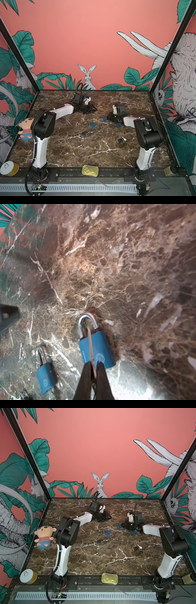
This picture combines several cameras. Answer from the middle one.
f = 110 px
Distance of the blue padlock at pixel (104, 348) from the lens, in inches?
4.3 in
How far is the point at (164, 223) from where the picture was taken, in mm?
99 mm
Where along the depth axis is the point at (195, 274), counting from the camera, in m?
0.085 m
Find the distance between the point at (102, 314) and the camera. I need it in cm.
12.9 cm
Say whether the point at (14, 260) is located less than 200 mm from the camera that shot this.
No
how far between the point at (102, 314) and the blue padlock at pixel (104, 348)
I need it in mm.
35 mm
